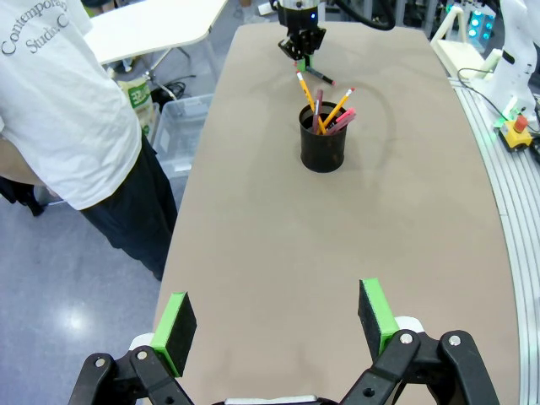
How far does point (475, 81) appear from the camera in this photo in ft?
2.838

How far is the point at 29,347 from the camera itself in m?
1.280

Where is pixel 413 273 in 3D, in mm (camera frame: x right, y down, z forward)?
(219, 104, 442)

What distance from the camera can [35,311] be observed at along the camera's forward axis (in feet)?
4.576

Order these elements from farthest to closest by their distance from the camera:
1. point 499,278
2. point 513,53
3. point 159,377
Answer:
point 513,53 → point 499,278 → point 159,377

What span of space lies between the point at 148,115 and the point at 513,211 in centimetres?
192.7

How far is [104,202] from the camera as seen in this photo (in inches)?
28.59

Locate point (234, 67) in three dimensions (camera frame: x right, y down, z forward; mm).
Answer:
(-103, -369, 747)

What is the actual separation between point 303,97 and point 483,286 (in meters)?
0.533

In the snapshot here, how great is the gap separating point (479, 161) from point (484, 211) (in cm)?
12.2

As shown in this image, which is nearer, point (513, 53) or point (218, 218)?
point (218, 218)

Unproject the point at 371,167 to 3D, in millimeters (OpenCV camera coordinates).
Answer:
(182, -75, 550)

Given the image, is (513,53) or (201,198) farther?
(513,53)

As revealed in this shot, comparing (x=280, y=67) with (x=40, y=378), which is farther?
(x=40, y=378)

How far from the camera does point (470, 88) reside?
0.834m

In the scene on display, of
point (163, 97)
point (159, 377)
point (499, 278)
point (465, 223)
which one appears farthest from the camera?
point (163, 97)

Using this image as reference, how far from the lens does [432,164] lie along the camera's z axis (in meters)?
0.540

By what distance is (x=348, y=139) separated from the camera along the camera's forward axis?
23.16 inches

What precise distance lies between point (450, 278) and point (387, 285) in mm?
111

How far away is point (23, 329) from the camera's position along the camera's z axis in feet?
4.384

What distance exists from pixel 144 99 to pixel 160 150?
366 mm

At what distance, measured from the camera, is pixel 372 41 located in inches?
30.23

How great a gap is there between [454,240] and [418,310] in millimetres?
141
